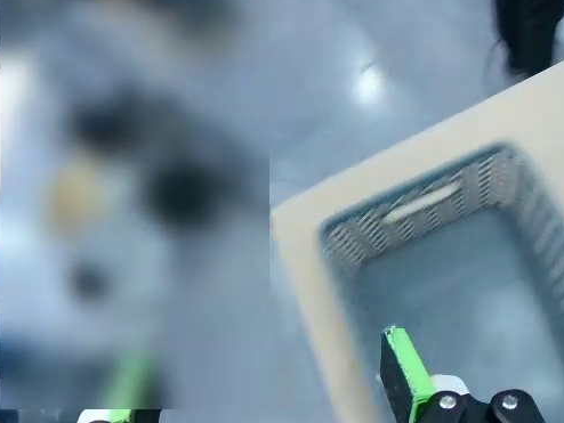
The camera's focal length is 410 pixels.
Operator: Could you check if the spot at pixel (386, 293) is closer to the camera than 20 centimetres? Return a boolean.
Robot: false
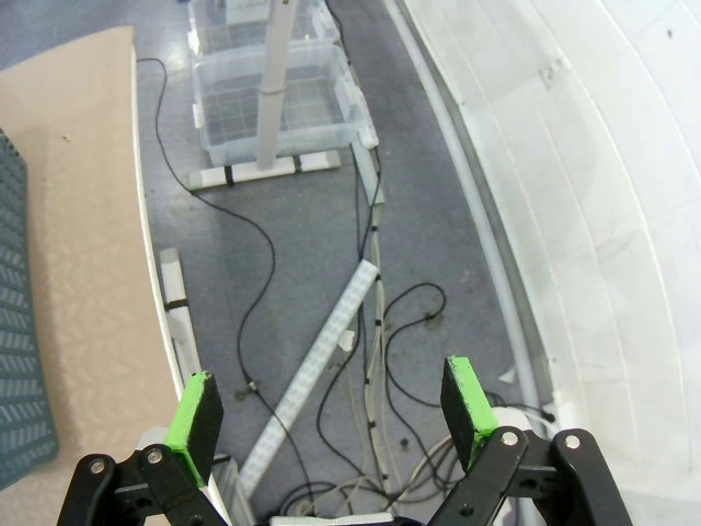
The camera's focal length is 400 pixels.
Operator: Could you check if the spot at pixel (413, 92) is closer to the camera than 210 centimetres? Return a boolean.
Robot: true
